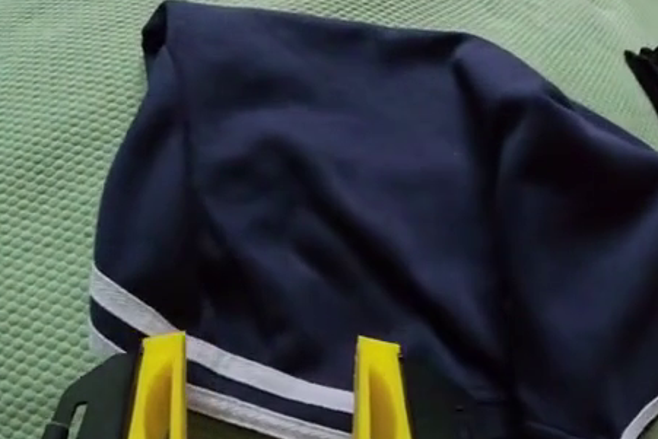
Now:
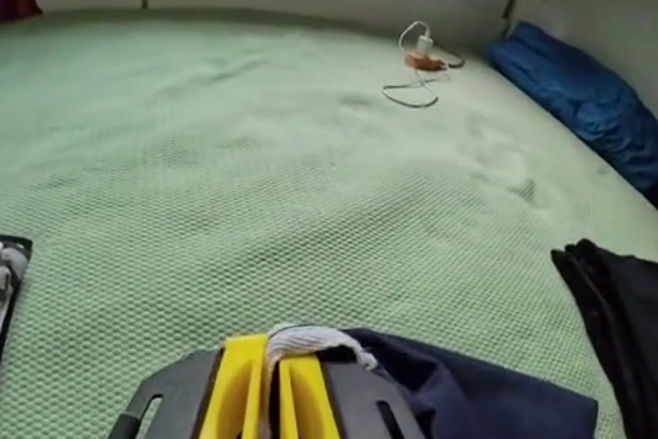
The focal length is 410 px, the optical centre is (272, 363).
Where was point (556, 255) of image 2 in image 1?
[631, 58]
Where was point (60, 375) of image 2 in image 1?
[30, 210]
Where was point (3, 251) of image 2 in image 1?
out of view
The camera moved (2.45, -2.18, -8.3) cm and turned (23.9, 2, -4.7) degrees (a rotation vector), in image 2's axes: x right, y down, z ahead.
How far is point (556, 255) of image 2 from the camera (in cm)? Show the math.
Same point in image 1: (631, 58)
Lens distortion: too large to triangulate
Depth ~ 48.4 cm
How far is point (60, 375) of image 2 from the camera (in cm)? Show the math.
Same point in image 1: (30, 210)
Lens distortion: too large to triangulate
Depth ~ 32.1 cm
